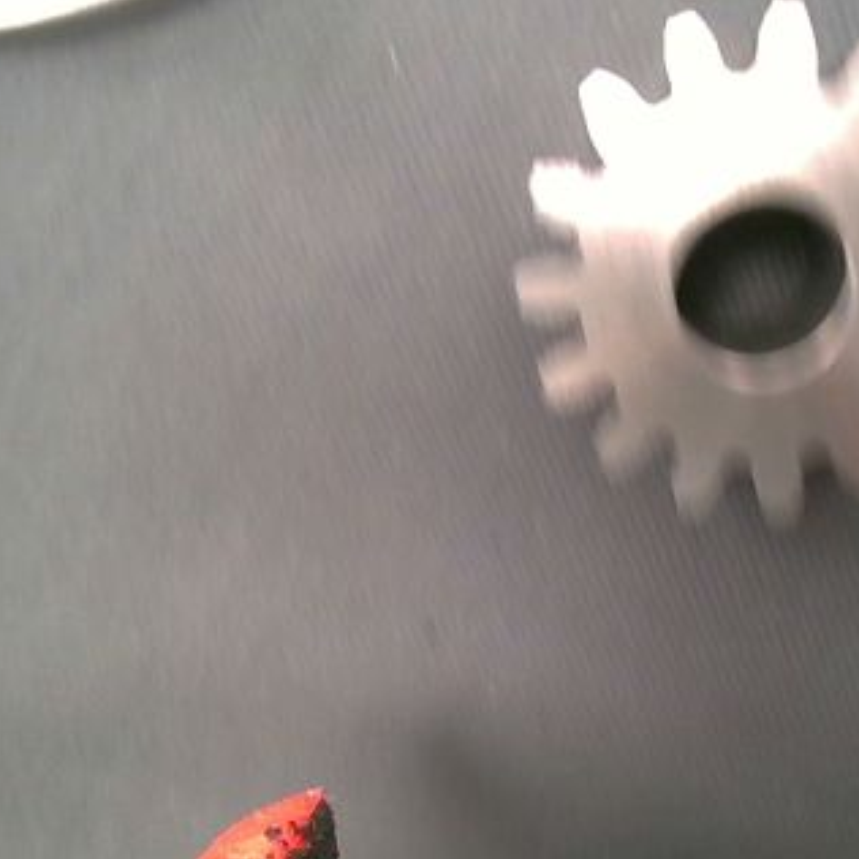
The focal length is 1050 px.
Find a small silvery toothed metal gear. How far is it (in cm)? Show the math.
Pixel: (762, 139)
Endpoints: (699, 17), (817, 463)
Span in pixels = sqrt((817 - 699)^2 + (463 - 17)^2) = 461 px
Physical span ≈ 4.6 cm
Distance from the camera = focal length * physical span / span in pixels = 1050 * 4.6 / 461 = 10.5 cm
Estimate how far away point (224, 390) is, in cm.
11.9
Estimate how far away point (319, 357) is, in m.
0.117
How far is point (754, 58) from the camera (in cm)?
10.3
